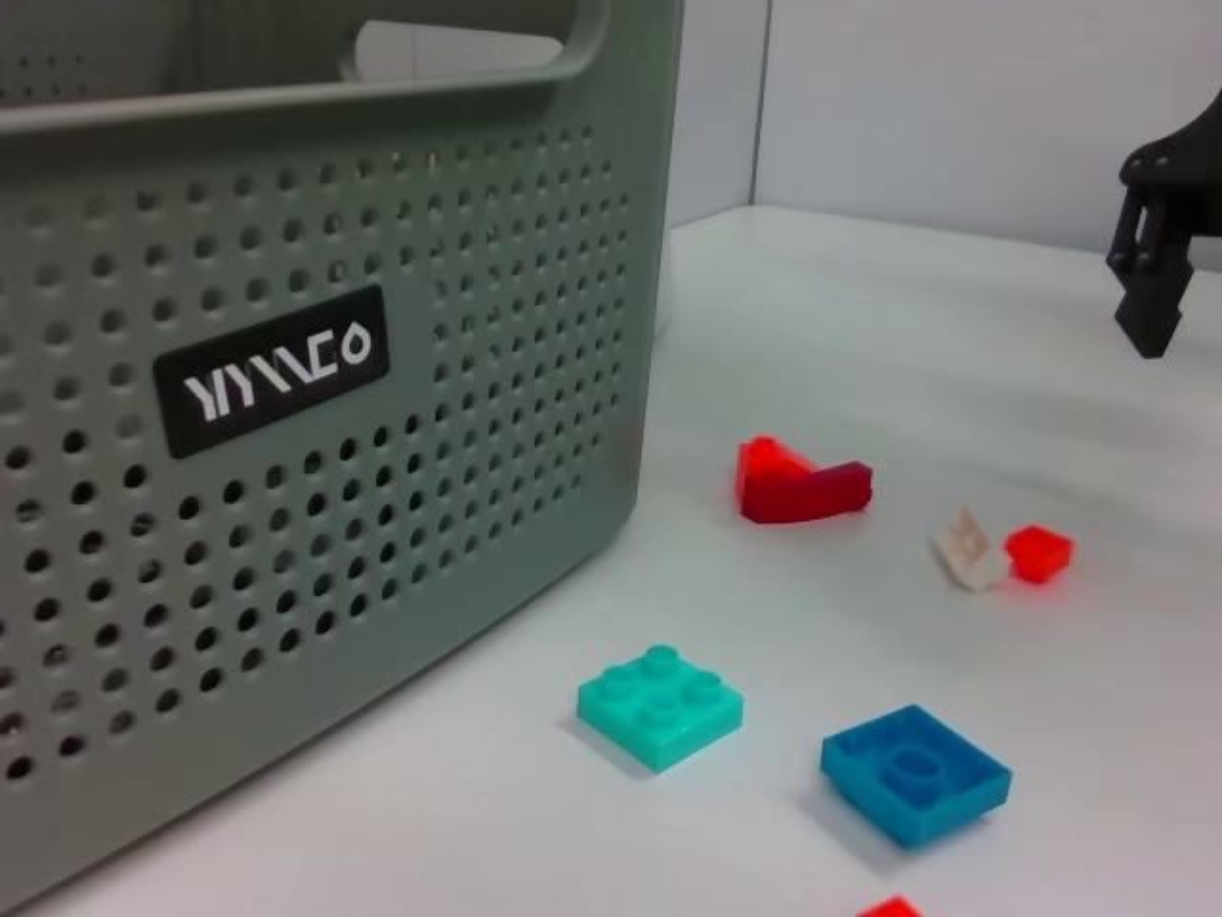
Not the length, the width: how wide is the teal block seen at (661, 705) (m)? 0.032 meters
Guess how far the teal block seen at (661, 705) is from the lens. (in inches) 11.7 inches
